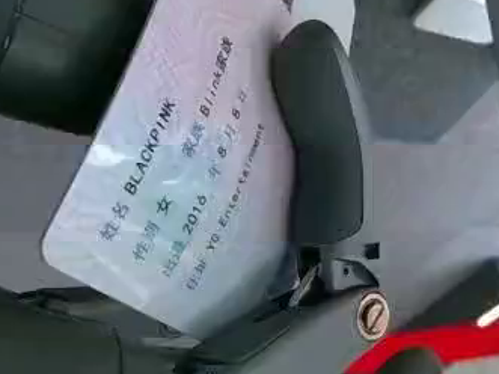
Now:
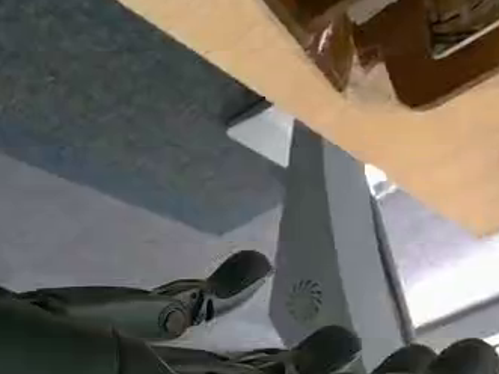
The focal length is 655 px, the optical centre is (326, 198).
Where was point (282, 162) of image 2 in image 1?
[484, 37]
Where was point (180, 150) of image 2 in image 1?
[371, 61]
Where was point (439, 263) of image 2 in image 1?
out of view
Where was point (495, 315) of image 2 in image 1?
out of view
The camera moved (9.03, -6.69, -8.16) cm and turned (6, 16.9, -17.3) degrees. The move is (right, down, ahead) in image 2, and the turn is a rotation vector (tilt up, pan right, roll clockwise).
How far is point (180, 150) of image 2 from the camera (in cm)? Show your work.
In image 1: (371, 61)
Lens distortion: small
Without the rotation = (371, 61) rotated by (-6, -16.9, 17.3) degrees = (208, 120)
Shift in y = 120 - 150 = -30 px
Pixels from centre = 120 - 198 = -78 px
Depth = (focal length * move down - pixels from centre * move ahead) / shift = (655 * (-6.69) - (-78) * (-8.16)) / (-30) = (-4381.95 - 636.48) / (-30) = -5018.43 / (-30) = 167.3 cm
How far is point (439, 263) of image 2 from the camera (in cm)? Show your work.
In image 1: out of view, so can't triangulate
Estimated depth: about 280.3 cm
